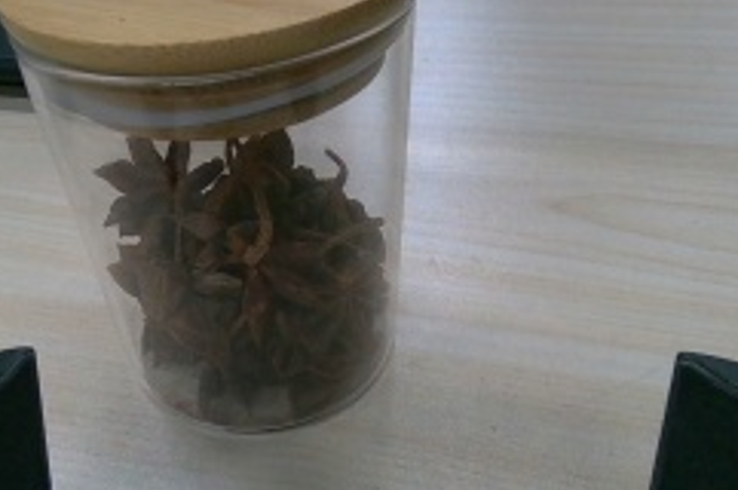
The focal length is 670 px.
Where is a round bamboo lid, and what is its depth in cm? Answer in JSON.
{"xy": [120, 16], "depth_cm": 8.9}
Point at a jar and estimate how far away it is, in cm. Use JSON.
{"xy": [218, 68], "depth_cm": 8.5}
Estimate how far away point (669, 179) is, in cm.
19.4
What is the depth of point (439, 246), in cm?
18.1
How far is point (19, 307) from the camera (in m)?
0.177
